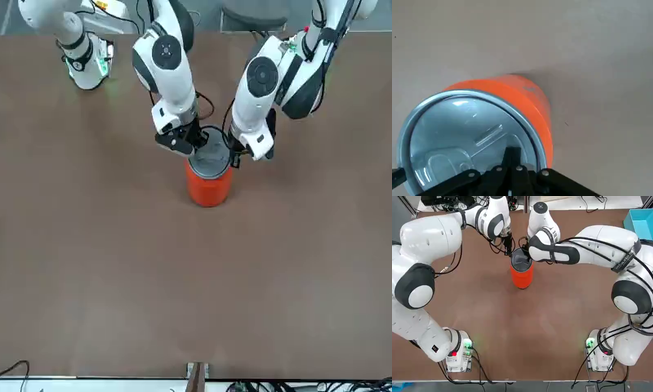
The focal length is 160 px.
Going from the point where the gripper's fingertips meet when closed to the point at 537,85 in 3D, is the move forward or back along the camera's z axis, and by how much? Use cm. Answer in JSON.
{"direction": "forward", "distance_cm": 18.8}

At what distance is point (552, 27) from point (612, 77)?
0.159 meters

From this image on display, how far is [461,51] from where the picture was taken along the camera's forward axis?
1.173 ft

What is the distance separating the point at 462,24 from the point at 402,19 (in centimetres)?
14.9

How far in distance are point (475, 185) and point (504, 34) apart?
31.4 centimetres

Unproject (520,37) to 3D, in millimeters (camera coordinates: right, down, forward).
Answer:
(-6, -130, 335)

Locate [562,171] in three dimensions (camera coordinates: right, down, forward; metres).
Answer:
(0.093, 0.173, 0.374)

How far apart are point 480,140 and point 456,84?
0.066 metres

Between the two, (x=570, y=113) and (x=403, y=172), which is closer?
(x=403, y=172)

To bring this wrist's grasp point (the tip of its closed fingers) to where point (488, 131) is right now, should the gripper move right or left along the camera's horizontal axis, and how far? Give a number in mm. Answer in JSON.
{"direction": "left", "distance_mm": 26}

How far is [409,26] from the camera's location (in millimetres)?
365

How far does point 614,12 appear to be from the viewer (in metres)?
0.304

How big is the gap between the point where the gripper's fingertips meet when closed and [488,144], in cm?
2.7

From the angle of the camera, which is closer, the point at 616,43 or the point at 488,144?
the point at 488,144

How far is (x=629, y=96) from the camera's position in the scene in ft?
1.066

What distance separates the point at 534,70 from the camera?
342 millimetres

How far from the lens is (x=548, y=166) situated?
0.166 m

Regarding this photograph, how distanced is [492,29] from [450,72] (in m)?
0.140

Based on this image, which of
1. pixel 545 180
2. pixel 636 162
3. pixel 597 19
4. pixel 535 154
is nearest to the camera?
pixel 545 180

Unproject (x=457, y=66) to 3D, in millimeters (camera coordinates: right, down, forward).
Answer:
(-152, -75, 365)

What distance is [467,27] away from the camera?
0.346m

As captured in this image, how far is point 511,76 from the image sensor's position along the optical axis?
0.302 meters

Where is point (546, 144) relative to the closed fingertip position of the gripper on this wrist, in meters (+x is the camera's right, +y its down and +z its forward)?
(0.033, -0.006, 0.012)

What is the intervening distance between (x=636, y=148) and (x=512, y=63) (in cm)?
32.8

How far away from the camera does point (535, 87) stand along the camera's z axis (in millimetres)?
300

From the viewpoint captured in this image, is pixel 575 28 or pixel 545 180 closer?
pixel 545 180

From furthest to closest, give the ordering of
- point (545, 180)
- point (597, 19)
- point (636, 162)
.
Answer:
point (636, 162) > point (597, 19) > point (545, 180)
